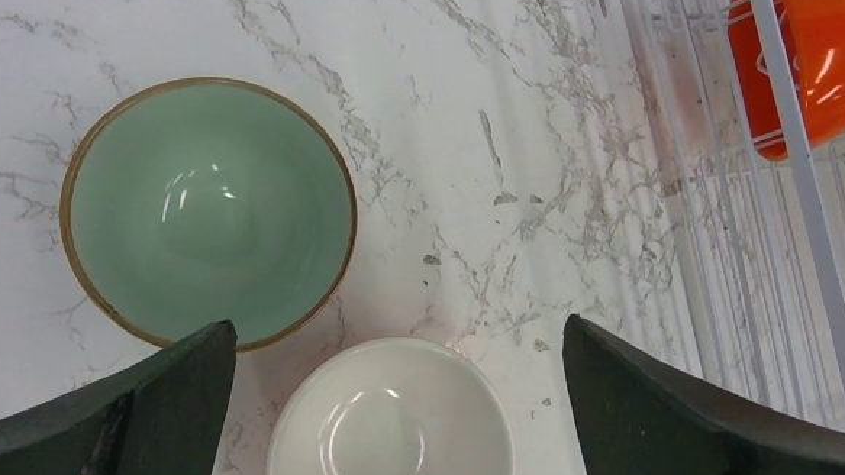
Input: Would lifting the dish rack at (767, 230) straight up in the picture leave it on the left side of the image?
Output: no
Input: If someone looks at a mirrored copy of this photo, which side, right or left, should they search for the lime-green bowl at (210, 202)?
Output: right
